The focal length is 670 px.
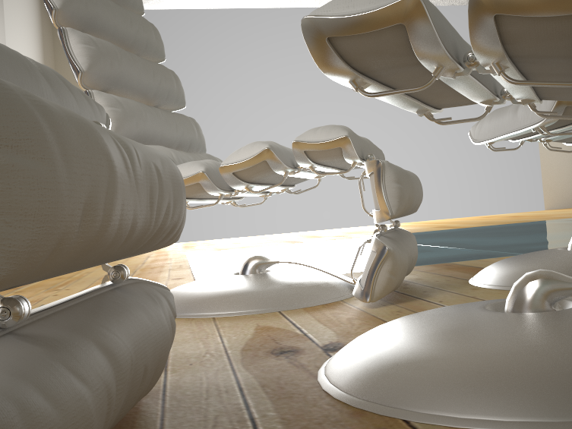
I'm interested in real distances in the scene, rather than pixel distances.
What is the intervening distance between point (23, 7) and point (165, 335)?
5.48m

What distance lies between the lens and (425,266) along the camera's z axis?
84.7 inches

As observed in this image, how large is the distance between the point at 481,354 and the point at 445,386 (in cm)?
6

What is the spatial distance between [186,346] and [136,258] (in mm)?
3372

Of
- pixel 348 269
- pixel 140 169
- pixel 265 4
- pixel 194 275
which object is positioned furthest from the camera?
pixel 265 4

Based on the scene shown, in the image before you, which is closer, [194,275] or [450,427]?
[450,427]

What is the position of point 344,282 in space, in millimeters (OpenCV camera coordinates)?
(144, 165, 1654)

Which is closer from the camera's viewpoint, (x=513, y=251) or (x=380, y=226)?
(x=380, y=226)

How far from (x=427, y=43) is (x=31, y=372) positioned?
17.6 inches

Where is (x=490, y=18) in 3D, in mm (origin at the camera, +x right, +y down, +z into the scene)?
(184, -176, 589)

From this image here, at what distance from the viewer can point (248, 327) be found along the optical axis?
4.19 feet

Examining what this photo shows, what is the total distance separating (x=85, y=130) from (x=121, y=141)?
0.12 meters

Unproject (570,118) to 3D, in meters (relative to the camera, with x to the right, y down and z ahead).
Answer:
(0.42, -0.14, 0.97)

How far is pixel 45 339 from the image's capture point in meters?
0.49

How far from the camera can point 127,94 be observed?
68.9 inches

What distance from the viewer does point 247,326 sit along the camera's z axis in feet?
4.25

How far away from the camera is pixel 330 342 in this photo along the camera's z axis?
1065mm

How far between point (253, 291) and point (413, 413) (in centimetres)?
88

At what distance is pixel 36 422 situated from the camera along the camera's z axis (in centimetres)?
40

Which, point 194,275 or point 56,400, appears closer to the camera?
point 56,400

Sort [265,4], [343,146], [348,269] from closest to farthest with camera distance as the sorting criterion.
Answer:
[343,146], [348,269], [265,4]

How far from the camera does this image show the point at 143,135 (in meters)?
1.63

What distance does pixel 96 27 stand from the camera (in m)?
1.69
